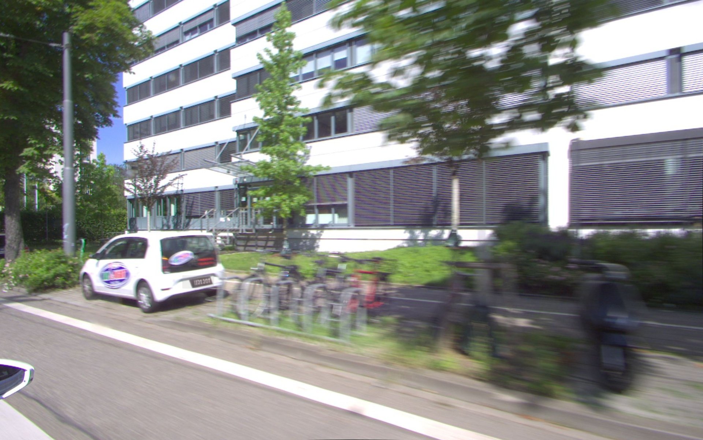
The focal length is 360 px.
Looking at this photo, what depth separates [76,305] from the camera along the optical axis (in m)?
7.40

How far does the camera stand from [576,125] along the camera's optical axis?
15.2ft

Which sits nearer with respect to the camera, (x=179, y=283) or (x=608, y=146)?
(x=179, y=283)

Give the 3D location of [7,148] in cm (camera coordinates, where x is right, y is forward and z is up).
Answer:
(-1138, 1186, 248)

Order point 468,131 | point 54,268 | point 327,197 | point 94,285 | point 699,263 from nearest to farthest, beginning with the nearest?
point 468,131, point 699,263, point 94,285, point 54,268, point 327,197

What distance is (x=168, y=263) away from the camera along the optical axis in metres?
6.88

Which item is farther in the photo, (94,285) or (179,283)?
(94,285)

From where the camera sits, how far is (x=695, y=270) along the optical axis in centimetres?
647

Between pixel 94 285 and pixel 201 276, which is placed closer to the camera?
pixel 201 276

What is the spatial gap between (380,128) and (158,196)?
24.5m

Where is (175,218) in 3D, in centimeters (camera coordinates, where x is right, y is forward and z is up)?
(-1385, 2819, 64)

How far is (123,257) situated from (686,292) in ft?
34.3

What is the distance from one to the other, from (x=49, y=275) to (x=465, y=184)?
1385 centimetres

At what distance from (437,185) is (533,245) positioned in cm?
683

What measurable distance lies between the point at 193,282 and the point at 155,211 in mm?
26022

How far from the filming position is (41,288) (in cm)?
887

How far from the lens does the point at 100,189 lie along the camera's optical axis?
27.4 m

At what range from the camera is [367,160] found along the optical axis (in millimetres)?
16778

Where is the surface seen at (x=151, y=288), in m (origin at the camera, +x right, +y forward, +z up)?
(-3.75, 6.71, -1.11)

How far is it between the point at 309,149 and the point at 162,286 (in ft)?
31.8

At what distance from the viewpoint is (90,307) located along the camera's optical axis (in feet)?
24.3

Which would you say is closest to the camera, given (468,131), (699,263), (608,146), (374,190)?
(468,131)

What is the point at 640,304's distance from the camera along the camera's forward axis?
655cm
